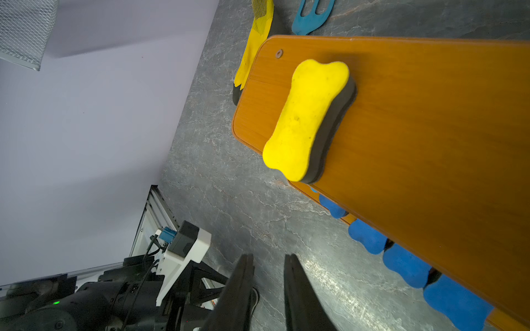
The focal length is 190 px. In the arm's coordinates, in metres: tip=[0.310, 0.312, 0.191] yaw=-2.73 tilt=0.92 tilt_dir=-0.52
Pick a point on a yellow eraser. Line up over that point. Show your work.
Yellow eraser: at (323, 92)
Where the gripper would land: (349, 234)
Gap right in the image: about 0.028 m, after correcting for the viewing angle (in raw pixels, the point is left of the landing spot)
Gap up in the image: about 0.090 m
Image right, in the arm's axes = (cos(yaw), sin(yaw)) = (cos(-2.73), sin(-2.73)) = (-0.916, -0.400)
Image up, in the arm's axes = (-sin(yaw), cos(yaw)) = (0.400, -0.916)
Move = gap right * image right + gap up * image up = 0.028 * (-0.916, -0.400) + 0.090 * (0.400, -0.916) = (0.010, -0.094) m
Goal = tip + move = (0.310, 0.312) + (0.010, -0.094) = (0.320, 0.218) m
Distance to move = sqrt(0.010^2 + (-0.094)^2) = 0.095 m
Lined up already (within 0.02 m)? 0.095 >= 0.02, so no
